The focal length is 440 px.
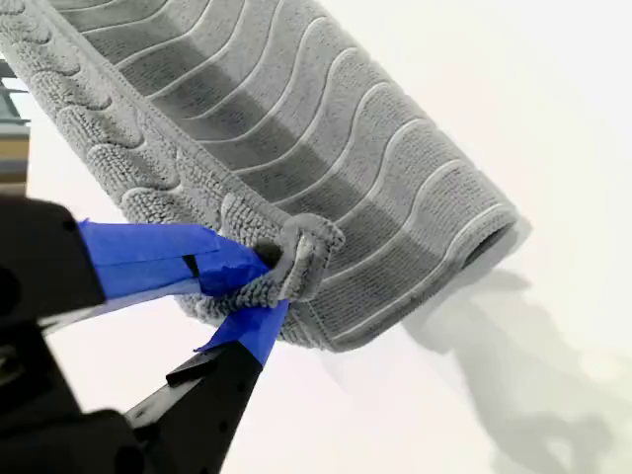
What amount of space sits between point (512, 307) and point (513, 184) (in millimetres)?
53

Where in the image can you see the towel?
(297, 129)

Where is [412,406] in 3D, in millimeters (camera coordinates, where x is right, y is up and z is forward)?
(46, -84, 220)

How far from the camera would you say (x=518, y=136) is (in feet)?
0.598

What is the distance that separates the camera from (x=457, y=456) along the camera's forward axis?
211 mm

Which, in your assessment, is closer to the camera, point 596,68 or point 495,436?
point 596,68

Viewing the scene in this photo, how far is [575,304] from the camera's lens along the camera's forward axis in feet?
0.581

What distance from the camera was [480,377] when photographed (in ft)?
0.660

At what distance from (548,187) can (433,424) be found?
0.122 metres

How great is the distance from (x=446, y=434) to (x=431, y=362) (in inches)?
1.38

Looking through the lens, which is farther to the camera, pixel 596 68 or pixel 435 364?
pixel 435 364

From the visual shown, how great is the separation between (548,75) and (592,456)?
0.490 feet

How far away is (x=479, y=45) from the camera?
0.611 feet

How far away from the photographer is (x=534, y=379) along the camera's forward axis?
188 mm

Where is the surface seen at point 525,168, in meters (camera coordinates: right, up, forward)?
(0.084, 0.028, 0.183)

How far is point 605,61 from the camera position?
0.520 feet

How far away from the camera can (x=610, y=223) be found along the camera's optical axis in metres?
0.166
